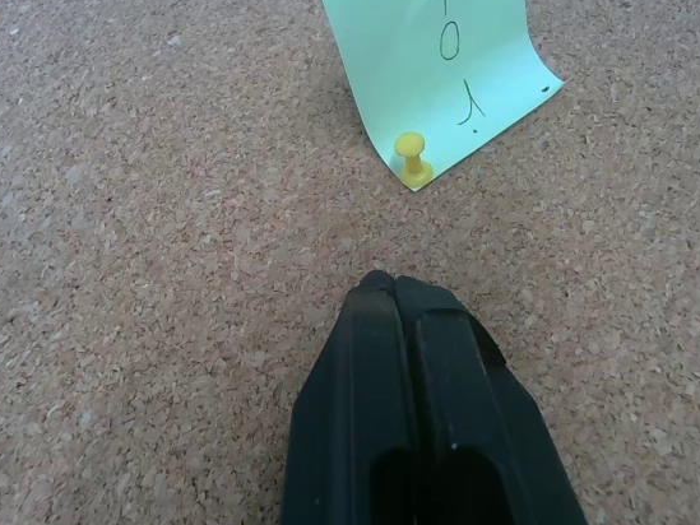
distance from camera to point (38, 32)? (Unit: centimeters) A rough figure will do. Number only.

16

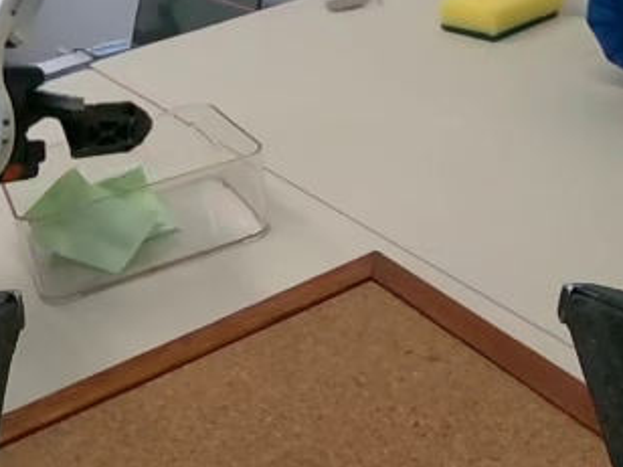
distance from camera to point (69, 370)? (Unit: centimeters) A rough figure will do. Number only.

38

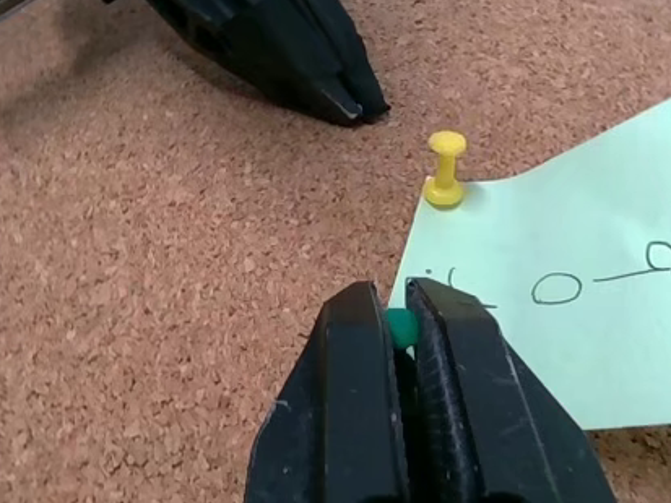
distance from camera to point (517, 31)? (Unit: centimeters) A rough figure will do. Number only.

16

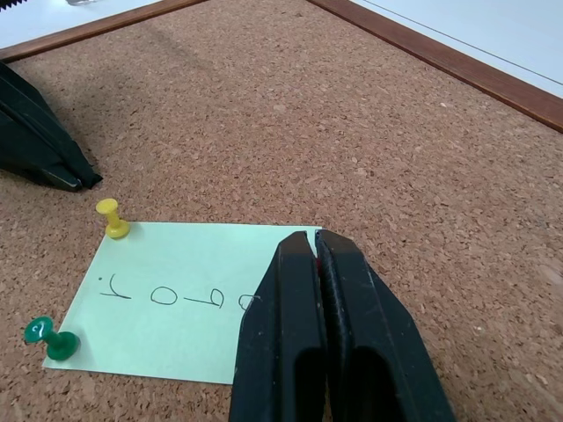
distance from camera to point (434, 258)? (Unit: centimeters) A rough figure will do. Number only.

11

